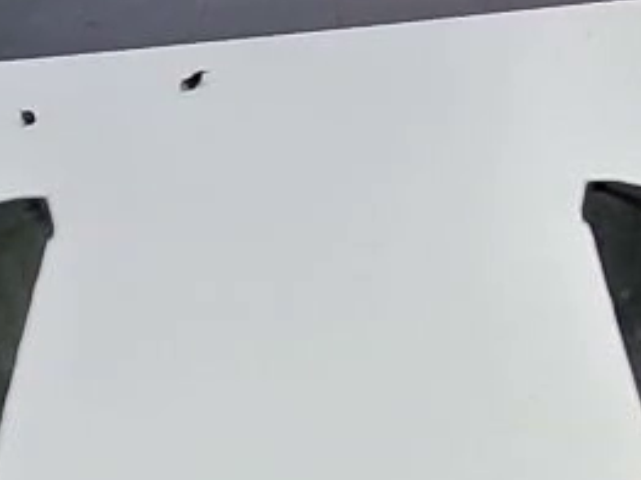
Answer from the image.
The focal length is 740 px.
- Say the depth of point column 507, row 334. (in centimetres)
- 25.6 cm
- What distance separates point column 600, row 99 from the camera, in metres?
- 0.378 m
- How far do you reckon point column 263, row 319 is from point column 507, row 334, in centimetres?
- 8.4 cm
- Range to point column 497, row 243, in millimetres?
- 296 mm
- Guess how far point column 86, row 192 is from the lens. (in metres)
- 0.357 m
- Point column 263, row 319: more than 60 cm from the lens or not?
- no
